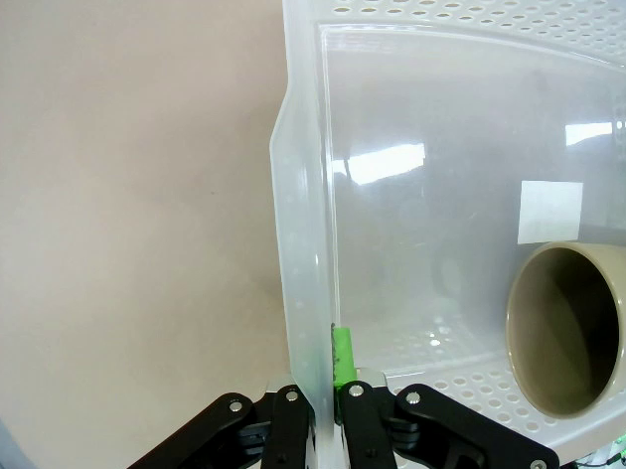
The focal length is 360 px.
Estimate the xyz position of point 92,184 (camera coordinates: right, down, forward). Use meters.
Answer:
(-0.135, -0.031, 0.192)

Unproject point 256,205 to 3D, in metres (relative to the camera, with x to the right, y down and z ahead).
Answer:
(-0.030, -0.016, 0.190)

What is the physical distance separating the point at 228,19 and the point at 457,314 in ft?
0.670

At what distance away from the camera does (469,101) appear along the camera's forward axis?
0.160 m

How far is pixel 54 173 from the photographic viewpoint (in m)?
0.191

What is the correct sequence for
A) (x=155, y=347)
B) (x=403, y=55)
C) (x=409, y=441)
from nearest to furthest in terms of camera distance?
(x=409, y=441) < (x=403, y=55) < (x=155, y=347)

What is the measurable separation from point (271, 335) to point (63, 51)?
0.229 meters

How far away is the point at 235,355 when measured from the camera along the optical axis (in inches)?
8.42

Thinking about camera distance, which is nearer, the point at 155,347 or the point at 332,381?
the point at 332,381

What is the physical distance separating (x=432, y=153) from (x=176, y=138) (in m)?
0.135

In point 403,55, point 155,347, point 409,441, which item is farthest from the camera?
point 155,347

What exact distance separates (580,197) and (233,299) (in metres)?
0.217

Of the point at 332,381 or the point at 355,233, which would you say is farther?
the point at 355,233

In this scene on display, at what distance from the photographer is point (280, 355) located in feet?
0.697

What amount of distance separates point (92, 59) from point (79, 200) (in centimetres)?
8.9

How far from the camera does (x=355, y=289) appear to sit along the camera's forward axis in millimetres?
180

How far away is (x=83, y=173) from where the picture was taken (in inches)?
7.50

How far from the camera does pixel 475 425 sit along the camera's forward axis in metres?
0.079

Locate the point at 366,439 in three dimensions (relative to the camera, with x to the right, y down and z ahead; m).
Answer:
(0.013, 0.051, 0.079)

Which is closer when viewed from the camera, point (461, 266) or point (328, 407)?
point (328, 407)

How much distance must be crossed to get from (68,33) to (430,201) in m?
0.245

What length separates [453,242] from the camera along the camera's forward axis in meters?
0.175

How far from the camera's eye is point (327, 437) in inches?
4.02
